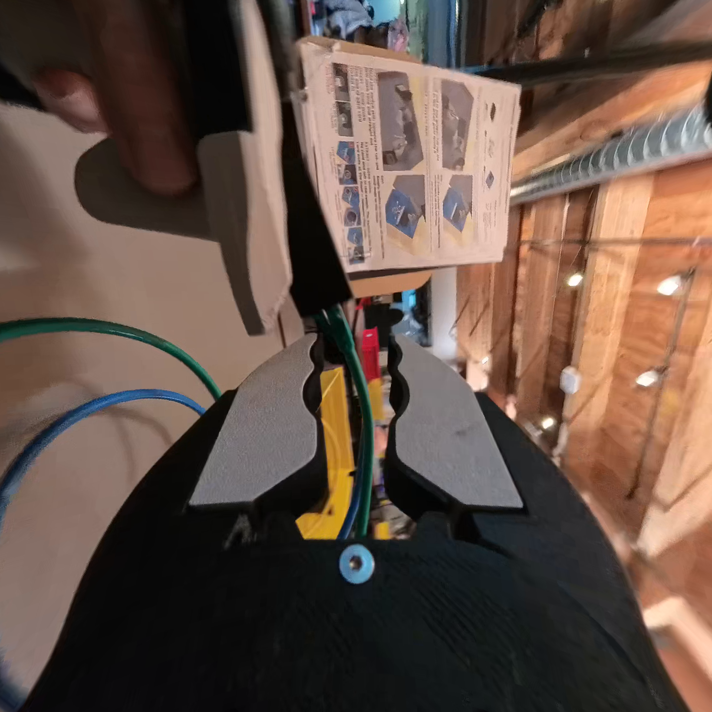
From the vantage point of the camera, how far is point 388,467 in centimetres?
7.5

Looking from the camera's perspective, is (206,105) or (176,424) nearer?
(206,105)

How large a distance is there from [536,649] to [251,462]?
60 millimetres

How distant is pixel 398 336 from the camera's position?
0.124 m

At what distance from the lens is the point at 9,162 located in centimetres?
14.8

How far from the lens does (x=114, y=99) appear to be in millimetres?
76

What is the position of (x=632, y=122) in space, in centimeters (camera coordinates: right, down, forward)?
(208.4, -176.0, 225.2)

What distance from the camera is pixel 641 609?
2.817 m

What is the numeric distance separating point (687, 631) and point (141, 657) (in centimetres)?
475.6

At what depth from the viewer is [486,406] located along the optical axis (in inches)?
3.47

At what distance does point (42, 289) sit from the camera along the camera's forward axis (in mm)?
159

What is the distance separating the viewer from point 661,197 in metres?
2.638

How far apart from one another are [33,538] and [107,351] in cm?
10.4

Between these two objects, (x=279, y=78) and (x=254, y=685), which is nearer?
(x=254, y=685)

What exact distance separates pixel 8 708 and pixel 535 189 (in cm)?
419.3

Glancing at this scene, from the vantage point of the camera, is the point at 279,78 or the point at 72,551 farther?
the point at 72,551

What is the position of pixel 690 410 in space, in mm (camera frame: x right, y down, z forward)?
(2417, 392, 2157)
